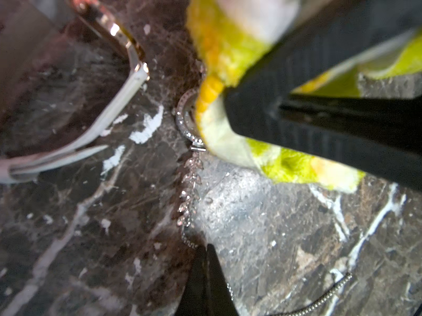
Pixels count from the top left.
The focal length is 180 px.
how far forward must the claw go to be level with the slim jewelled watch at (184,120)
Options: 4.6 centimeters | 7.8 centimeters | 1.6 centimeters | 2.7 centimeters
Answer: 2.7 centimeters
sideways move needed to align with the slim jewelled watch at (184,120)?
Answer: 1.0 centimeters to the left
